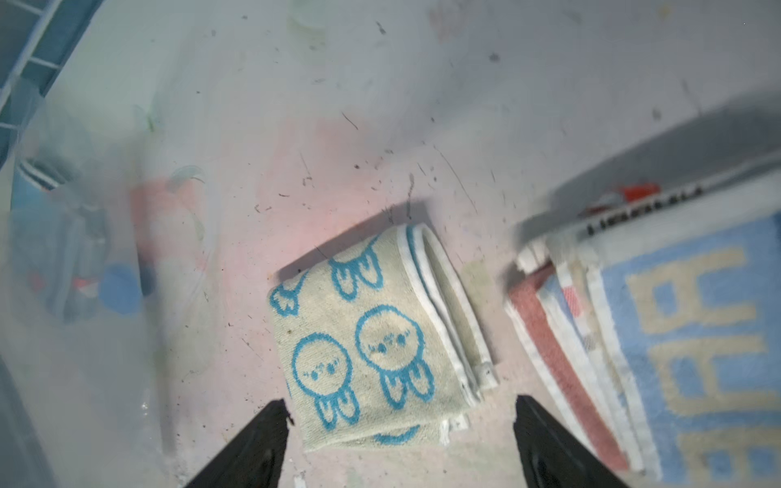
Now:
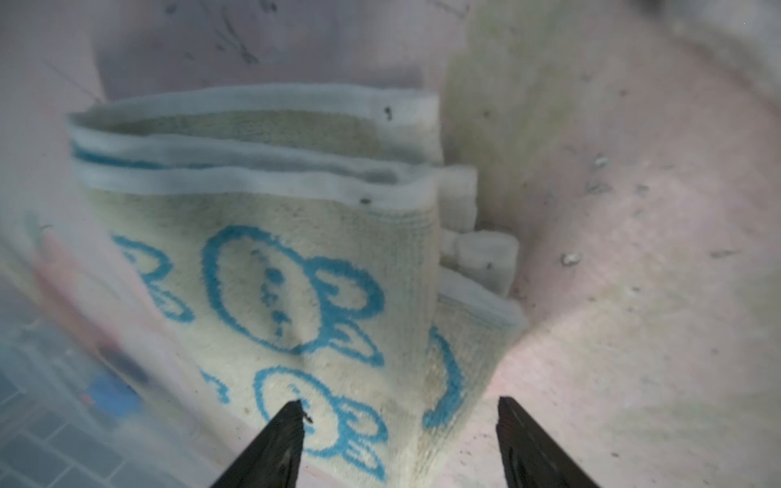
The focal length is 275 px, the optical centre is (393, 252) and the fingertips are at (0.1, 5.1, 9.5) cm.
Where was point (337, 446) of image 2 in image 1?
[317, 395]
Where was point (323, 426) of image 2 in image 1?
[324, 384]
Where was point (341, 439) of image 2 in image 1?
[324, 397]
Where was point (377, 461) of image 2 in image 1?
[333, 421]
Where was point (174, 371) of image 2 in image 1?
[185, 302]
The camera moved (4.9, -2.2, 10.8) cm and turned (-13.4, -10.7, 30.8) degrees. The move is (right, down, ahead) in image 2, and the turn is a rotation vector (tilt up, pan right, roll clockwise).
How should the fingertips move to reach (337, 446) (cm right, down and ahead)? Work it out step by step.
Same point in image 1: (317, 395)
Lens distortion: small
Corrected for the turn = (317, 395) rotated by (13.4, 10.7, -30.8) degrees = (431, 326)
Disparity in y = 326 - 446 = -120 px
Pixels from centre = 326 - 252 = 74 px
Depth = (focal length · move down - pixels from centre · move ahead) / disparity = (275 · (-2.2) - 74 · 10.8) / (-120) = (-605 - 799.2) / (-120) = -1404.2 / (-120) = 11.7 cm
Right of the camera ≈ -2.4 cm
Down from the camera ≈ 7.7 cm
Offset = (right, down, depth) - fingertips = (-2.4, 7.7, 11.7) - (0.1, 5.1, 9.5) = (-2.5, 2.6, 2.2) cm
Between the fingers? no
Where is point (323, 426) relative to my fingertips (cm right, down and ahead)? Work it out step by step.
Same point in image 1: (324, 384)
Lens distortion: small
Corrected for the turn = (324, 384) rotated by (13.4, 10.7, -30.8) degrees = (432, 315)
Disparity in y = 315 - 426 = -111 px
Pixels from centre = 315 - 252 = 63 px
Depth = (focal length · move down - pixels from centre · move ahead) / disparity = (275 · (-2.2) - 63 · 10.8) / (-111) = (-605 - 680.4) / (-111) = -1285.4 / (-111) = 11.6 cm
Right of the camera ≈ -2.9 cm
Down from the camera ≈ 6.9 cm
Offset = (right, down, depth) - fingertips = (-2.9, 6.9, 11.6) - (0.1, 5.1, 9.5) = (-3.0, 1.8, 2.1) cm
Between the fingers? no
